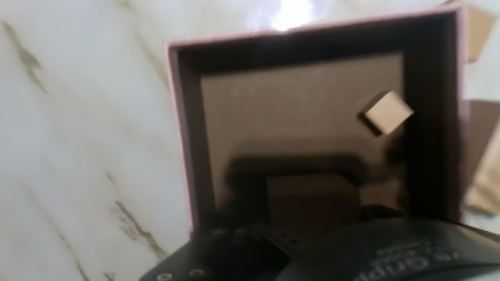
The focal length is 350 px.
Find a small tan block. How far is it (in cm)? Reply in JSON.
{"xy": [391, 112], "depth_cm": 22.3}
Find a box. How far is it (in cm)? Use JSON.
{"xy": [273, 88], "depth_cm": 24.9}
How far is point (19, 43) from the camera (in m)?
0.25
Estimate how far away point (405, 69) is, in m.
0.23
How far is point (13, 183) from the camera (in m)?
0.27
